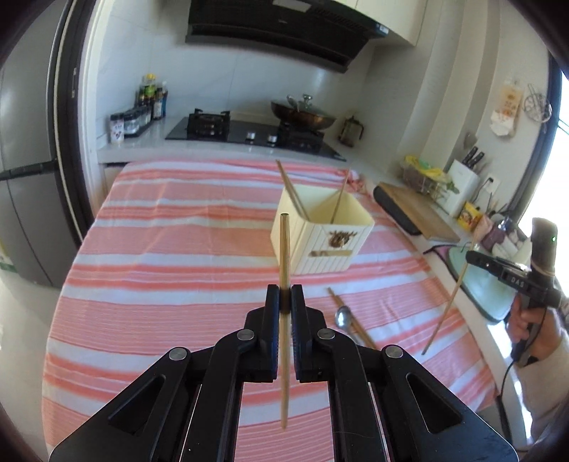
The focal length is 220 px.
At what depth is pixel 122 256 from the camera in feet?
1.07

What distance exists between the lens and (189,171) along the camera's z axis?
608 mm

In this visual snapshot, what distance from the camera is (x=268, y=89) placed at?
1032mm

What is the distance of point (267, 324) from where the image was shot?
0.275 feet

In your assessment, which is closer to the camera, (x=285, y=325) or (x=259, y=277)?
(x=285, y=325)

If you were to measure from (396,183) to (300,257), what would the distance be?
75.6cm

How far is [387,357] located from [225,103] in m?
1.29

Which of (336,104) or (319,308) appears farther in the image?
(336,104)

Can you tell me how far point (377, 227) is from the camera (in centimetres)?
62.6

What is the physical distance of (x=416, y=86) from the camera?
71.5 cm

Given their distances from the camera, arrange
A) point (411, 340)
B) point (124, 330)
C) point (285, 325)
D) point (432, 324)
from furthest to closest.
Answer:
point (432, 324)
point (411, 340)
point (124, 330)
point (285, 325)

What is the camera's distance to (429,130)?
85.6cm

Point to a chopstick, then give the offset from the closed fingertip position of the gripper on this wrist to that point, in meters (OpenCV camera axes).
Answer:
(283, 249), offset (0.001, -0.025, 0.016)

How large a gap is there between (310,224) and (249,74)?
1.08 metres

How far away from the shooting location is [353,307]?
0.38m

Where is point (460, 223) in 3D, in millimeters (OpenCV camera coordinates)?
(847, -55, 793)

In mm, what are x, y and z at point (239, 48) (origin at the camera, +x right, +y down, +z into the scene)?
(-226, -991, 832)

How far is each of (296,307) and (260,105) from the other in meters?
1.26
